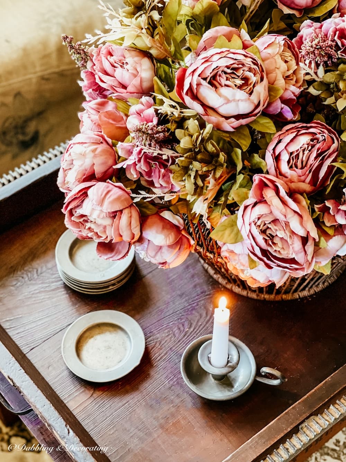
Input: Which is the more faraway one, the white ceramic plate at (x=103, y=320) or the pink peony at (x=278, y=227)?
[A] the pink peony [B] the white ceramic plate
Output: [B] the white ceramic plate
Input: Report the longest visible dimension of the white taper candle.
[A] 5 cm [B] 9 cm
Output: [B] 9 cm
Input: How wide is the white taper candle from the gripper's point of view?
[A] 6 cm [B] 2 cm [C] 3 cm
Output: [B] 2 cm
Input: is the pewter candle holder thinner than 6.7 cm across
[A] No [B] Yes
Output: [A] No
